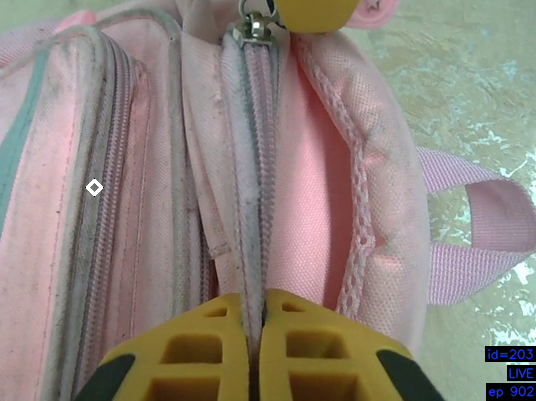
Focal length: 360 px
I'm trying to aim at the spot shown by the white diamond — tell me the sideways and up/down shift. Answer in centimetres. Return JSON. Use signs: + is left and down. {"left_cm": 5.3, "down_cm": -1.5}
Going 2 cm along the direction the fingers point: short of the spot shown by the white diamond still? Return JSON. {"value": true}
